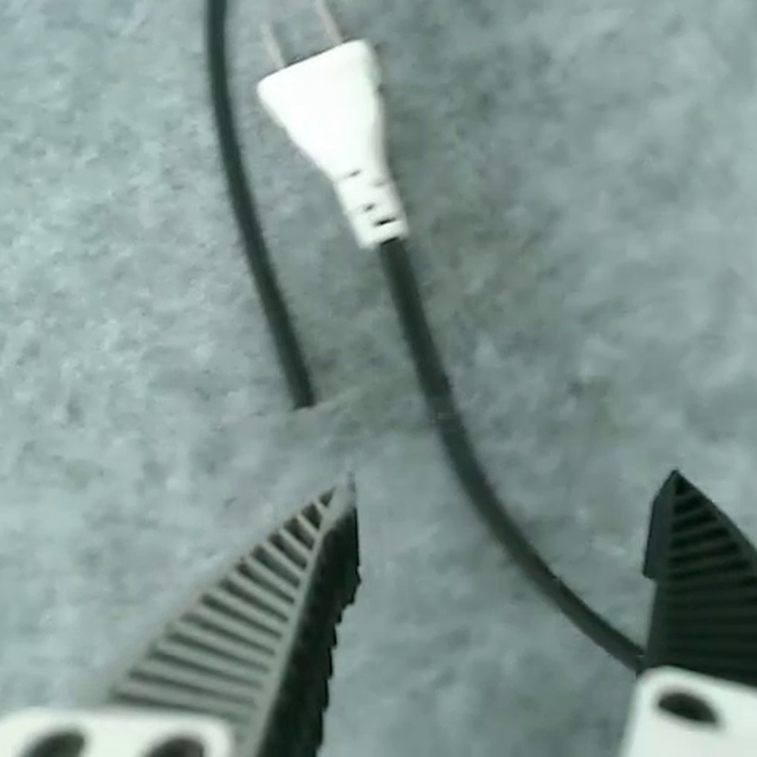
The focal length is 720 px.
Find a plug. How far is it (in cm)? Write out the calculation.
Pixel: (324, 99)
Opposite edges: (308, 58), (400, 237)
Span in pixels = √((400 − 308)² + (237 − 58)²) = 201 px
Actual span ≈ 4.2 cm
Distance = focal length × actual span / span in pixels = 720 × 4.2 / 201 = 15.0 cm
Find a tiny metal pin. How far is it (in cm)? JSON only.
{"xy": [327, 16], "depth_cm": 16.4}
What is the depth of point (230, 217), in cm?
16.2
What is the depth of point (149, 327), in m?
0.162
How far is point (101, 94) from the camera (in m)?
0.167
